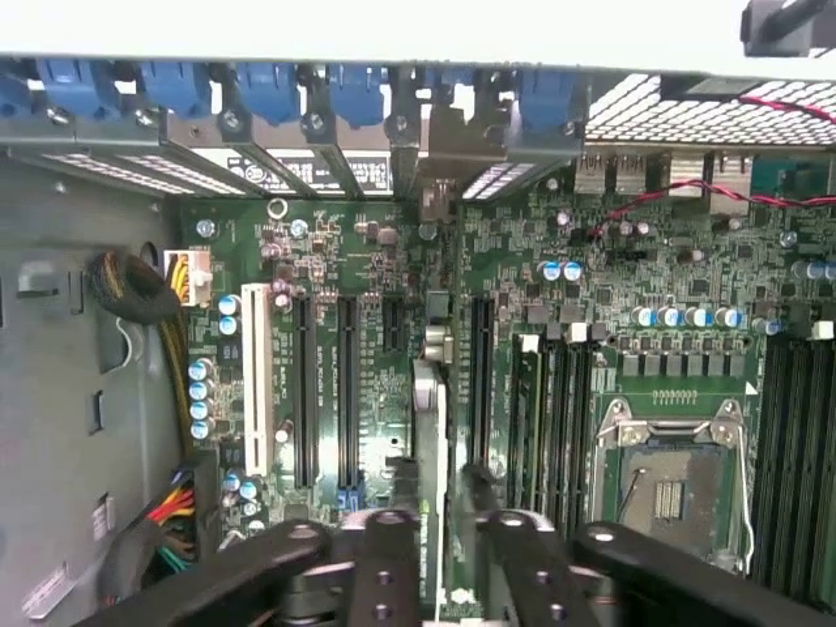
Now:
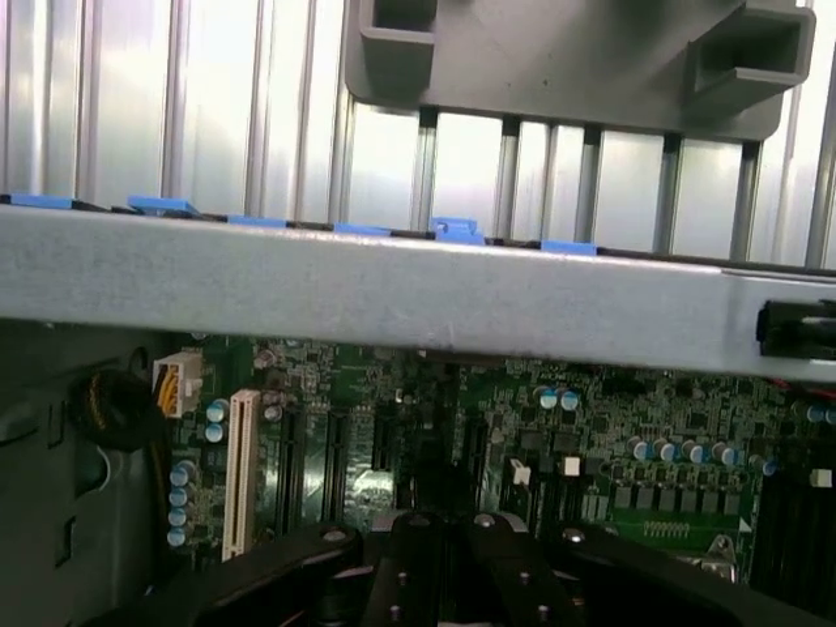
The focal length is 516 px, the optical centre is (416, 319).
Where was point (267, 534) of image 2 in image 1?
[287, 425]
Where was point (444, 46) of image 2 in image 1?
out of view
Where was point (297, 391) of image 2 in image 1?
[305, 282]
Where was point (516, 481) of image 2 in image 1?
[525, 349]
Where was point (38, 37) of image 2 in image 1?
out of view
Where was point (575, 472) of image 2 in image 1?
[582, 337]
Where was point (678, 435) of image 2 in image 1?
[681, 303]
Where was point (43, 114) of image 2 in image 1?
hidden
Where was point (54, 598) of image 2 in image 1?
[90, 464]
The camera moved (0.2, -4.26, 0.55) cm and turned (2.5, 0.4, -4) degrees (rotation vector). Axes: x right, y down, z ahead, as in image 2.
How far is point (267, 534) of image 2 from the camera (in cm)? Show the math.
Match in image 1: (287, 425)
Lens distortion: small
Corrected for the turn = (287, 425) rotated by (-2.5, -0.4, 4) degrees = (274, 439)
Disparity in y = 439 - 534 = -95 px
Pixels from centre = 439 - 319 = 120 px
Depth = (focal length * move down - pixels from centre * move ahead) / disparity = (516 * (-4.26) - 120 * 0.55) / (-95) = (-2198.16 - 66) / (-95) = -2264.16 / (-95) = 23.8 cm
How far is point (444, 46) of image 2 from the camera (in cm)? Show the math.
Match in image 1: out of view, so can't triangulate
Depth ~ 23.5 cm
